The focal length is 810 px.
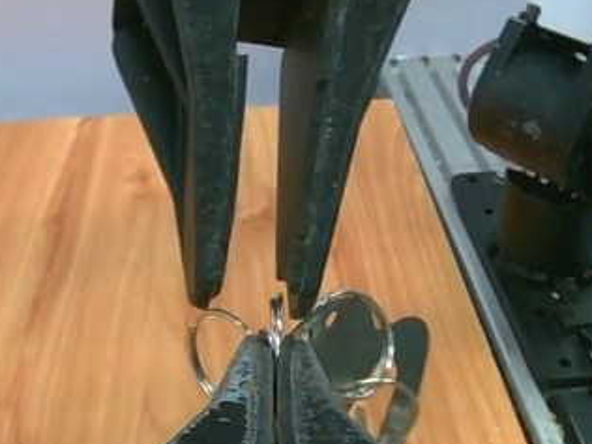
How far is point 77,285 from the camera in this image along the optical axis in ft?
1.625

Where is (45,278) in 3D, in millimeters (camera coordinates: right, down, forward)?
(-156, 35, 503)

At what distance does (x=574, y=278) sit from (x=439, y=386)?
0.114 meters

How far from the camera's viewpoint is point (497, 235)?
1.608 feet

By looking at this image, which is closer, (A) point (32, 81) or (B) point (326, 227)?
(B) point (326, 227)

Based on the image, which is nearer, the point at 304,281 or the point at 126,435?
the point at 304,281

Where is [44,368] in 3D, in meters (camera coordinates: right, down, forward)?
(-0.138, 0.080, 0.439)

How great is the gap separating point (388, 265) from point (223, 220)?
1.192 feet

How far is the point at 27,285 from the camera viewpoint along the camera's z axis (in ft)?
1.627

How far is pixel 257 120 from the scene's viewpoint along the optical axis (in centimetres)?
66.0

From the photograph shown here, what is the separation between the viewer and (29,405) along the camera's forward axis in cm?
41.7

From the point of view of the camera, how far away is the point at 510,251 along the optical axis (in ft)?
1.579

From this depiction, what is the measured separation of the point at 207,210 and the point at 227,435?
0.064m

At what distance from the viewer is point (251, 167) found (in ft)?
1.975

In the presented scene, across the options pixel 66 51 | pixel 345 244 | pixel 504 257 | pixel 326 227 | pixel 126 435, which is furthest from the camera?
pixel 66 51

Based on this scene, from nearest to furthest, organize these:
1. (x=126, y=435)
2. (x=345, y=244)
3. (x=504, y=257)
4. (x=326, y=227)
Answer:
(x=326, y=227) < (x=126, y=435) < (x=504, y=257) < (x=345, y=244)

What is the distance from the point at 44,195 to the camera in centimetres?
57.8

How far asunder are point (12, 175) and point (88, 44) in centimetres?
17.1

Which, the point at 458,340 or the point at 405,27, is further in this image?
the point at 405,27

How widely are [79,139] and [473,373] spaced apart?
369 millimetres

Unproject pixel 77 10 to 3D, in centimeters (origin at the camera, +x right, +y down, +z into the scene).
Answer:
(-18.8, -18.1, 70.0)

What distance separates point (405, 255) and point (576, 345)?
0.399 ft

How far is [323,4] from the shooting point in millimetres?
155
